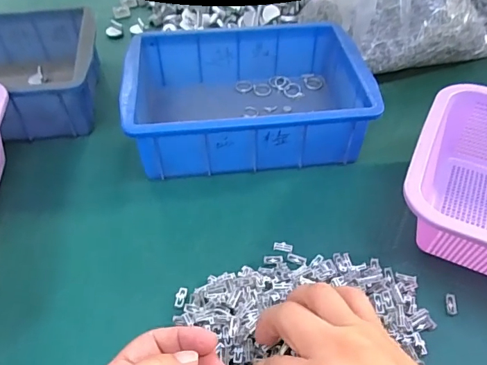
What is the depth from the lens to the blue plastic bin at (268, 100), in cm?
45.3
